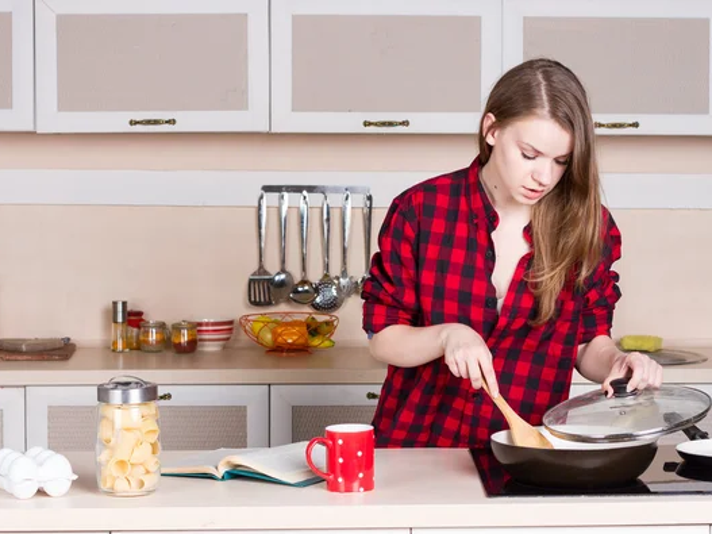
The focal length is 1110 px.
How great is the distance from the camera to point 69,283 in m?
3.69

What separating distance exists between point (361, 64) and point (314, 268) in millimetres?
742

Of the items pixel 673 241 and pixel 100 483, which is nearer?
pixel 100 483

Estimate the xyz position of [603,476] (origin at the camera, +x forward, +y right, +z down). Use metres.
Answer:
(1.60, 0.36, 0.30)

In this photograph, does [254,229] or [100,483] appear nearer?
[100,483]

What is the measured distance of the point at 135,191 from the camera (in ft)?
12.0

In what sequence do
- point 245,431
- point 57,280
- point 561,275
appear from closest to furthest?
point 561,275, point 245,431, point 57,280

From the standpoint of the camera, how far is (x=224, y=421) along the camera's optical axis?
10.2ft

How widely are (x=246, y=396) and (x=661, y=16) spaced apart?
169 cm

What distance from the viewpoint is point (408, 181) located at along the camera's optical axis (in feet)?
12.1

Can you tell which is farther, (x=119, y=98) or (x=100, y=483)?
(x=119, y=98)

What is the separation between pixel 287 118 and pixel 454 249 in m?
1.41

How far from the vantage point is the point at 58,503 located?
5.12 ft

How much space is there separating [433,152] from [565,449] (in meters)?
2.22

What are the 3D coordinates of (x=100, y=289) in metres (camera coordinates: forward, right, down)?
(3.70, -0.85, 0.08)

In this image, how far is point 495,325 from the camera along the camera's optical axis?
81.4 inches

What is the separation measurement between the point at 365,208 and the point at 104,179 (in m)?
0.87

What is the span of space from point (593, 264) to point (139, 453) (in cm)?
92

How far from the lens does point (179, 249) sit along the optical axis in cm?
371

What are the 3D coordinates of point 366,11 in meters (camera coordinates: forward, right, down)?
(3.32, 0.03, -0.77)

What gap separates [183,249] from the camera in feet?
12.2

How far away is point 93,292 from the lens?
369 cm

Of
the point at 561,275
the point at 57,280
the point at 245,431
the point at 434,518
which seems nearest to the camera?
the point at 434,518
